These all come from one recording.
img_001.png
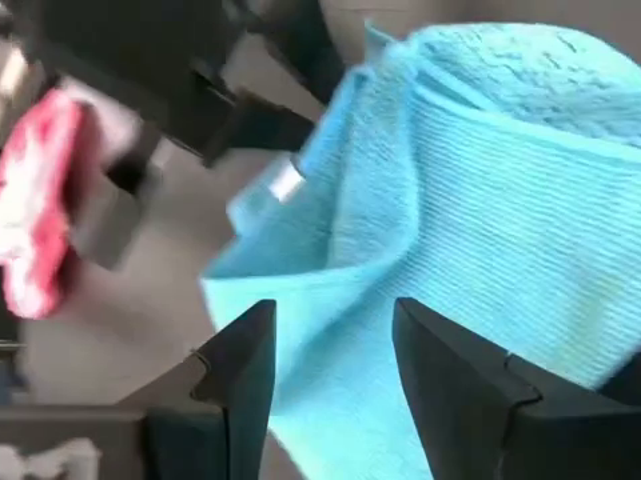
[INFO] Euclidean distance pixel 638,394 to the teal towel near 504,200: 6.9 cm
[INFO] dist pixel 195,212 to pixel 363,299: 15.4 cm
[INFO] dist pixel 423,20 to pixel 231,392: 19.6 cm
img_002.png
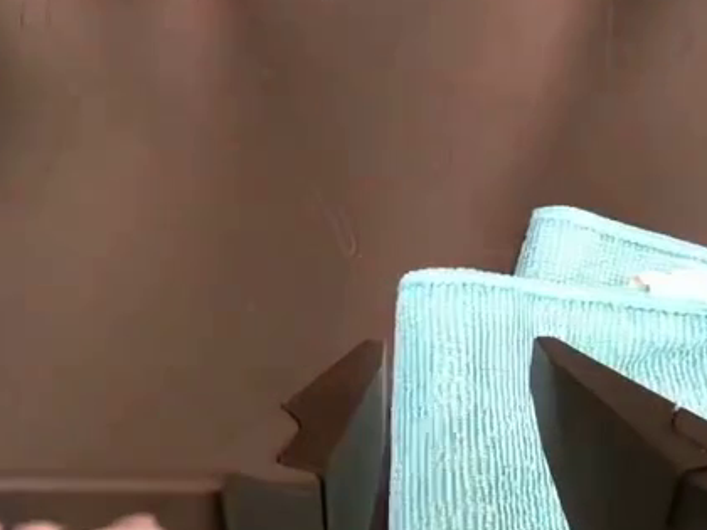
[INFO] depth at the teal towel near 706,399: 13.9 cm
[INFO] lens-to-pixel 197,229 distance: 19.3 cm
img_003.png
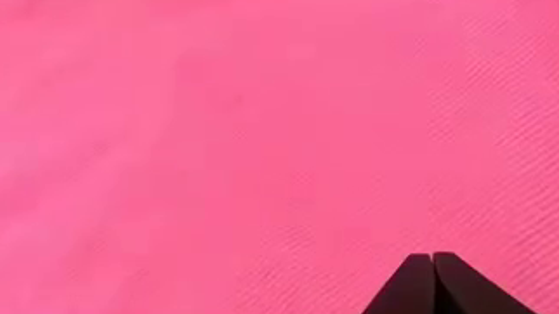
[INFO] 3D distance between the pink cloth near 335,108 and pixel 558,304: 9.4 cm
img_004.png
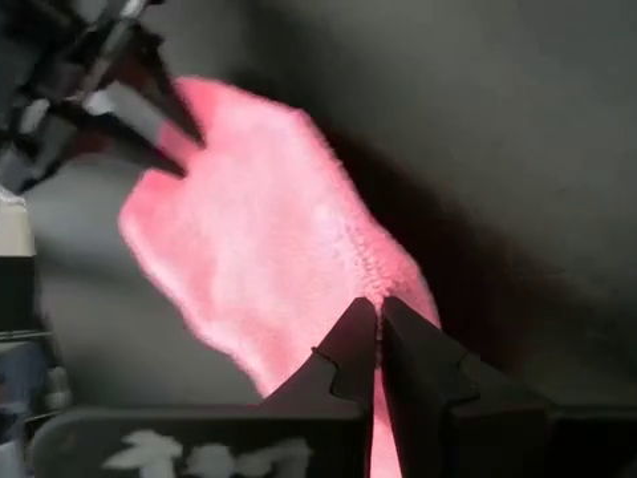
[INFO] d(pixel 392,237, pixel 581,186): 8.3 cm
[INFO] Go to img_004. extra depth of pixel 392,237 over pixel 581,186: 5.3 cm
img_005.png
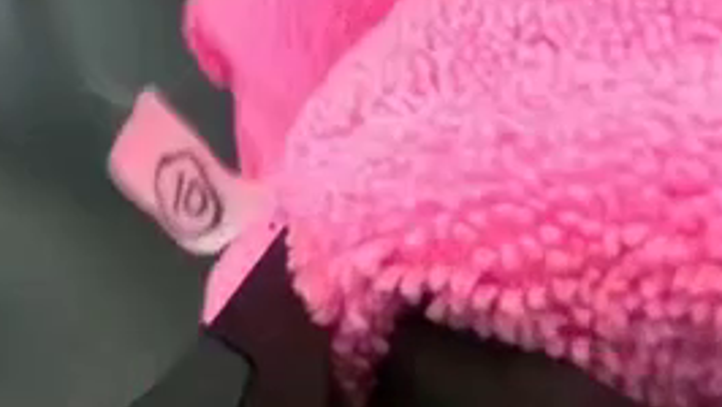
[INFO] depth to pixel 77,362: 30.5 cm
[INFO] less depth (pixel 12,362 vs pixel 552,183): pixel 552,183
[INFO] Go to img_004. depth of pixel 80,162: 46.4 cm
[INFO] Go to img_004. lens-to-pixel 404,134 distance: 20.6 cm
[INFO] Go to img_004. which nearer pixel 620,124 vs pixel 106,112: pixel 620,124
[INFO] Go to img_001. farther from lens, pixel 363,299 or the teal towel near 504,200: pixel 363,299
